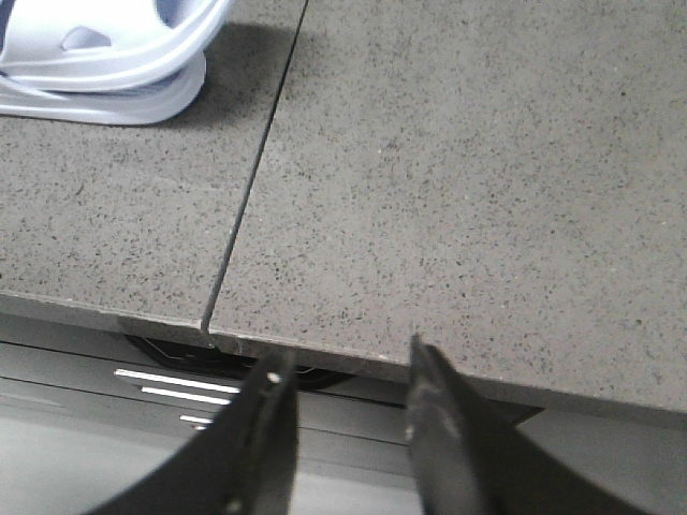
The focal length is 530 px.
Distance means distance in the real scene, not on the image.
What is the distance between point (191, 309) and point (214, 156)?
0.11 meters

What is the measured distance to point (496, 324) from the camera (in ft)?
0.95

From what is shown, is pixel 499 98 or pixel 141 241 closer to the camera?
pixel 141 241

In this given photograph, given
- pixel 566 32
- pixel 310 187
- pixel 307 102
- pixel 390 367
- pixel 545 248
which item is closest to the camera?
pixel 390 367

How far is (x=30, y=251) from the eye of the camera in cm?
31.0

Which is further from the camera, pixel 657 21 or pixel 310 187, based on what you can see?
pixel 657 21

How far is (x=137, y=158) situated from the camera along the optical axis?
0.34 m

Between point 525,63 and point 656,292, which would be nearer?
point 656,292

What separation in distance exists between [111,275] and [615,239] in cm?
29.4

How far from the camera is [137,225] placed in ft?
1.04

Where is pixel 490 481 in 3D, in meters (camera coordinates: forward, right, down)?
(0.066, 0.019, 0.029)

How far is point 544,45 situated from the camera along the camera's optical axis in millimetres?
393

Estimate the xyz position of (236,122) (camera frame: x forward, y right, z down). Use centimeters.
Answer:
(35.7, -7.0, -8.2)

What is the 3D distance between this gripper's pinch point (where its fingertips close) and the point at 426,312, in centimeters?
18.1

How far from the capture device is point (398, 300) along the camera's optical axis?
0.30 metres

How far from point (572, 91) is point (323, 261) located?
0.22 meters

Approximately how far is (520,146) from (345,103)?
0.12m

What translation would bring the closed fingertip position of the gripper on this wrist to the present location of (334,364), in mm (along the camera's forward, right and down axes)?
(178, -6, 35)

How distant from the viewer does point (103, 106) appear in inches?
13.46

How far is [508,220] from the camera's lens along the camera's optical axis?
12.61 inches

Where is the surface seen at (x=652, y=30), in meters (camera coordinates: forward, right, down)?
(0.401, 0.235, -0.162)

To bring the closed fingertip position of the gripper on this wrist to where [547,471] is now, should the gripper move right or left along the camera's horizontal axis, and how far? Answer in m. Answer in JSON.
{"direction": "right", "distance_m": 0.024}

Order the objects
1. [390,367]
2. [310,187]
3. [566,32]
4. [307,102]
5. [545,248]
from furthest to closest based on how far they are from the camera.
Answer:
1. [566,32]
2. [307,102]
3. [310,187]
4. [545,248]
5. [390,367]

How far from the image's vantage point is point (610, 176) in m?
0.34

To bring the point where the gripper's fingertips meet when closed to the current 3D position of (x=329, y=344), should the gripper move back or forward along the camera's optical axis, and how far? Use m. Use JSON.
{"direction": "forward", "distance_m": 0.167}

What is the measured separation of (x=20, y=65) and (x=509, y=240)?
31.0 cm

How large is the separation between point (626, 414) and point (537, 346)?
0.06m
